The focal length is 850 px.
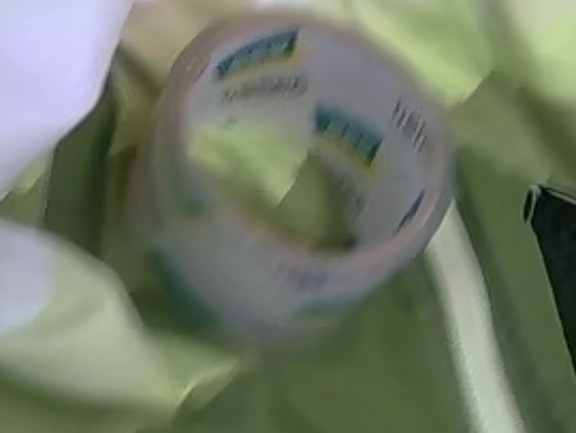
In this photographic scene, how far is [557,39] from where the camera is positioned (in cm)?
33.6

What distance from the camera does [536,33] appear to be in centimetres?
33.1

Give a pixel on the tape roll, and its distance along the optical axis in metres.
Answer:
(299,180), 0.266 metres

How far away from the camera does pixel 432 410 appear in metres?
0.26

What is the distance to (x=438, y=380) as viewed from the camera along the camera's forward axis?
26.1 cm

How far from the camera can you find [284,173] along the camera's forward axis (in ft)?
0.87

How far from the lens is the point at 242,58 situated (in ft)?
0.76

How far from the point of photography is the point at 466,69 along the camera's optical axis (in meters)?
0.31

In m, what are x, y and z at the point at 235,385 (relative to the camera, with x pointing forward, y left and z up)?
(0.231, 0.015, -0.045)

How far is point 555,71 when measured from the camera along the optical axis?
1.071 feet

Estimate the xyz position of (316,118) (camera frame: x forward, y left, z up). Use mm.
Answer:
(259, -8, 30)
